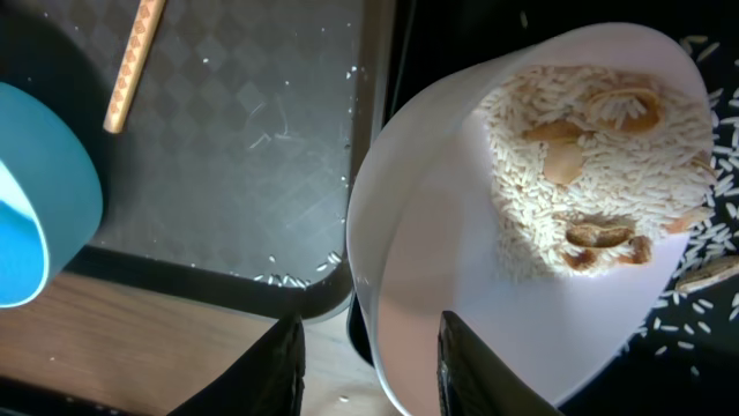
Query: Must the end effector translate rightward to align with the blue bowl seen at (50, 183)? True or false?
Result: false
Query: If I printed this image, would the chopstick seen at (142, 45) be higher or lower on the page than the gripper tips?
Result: In the image, the chopstick seen at (142, 45) appears higher than the gripper tips.
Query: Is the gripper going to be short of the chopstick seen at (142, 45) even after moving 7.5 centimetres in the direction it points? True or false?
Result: true
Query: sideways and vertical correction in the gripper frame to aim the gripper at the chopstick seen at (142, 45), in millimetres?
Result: Go 97 millimetres to the left and 68 millimetres up.
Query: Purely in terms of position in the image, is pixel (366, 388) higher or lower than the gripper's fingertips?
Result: In the image, pixel (366, 388) appears lower than the gripper's fingertips.
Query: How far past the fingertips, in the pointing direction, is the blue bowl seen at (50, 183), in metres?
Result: I'd say 0.084 metres.
